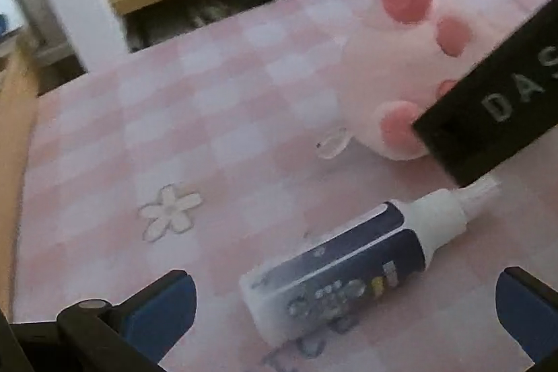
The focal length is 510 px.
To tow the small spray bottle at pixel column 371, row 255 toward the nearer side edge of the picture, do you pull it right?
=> Yes
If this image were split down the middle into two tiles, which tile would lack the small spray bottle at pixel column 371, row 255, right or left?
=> Left
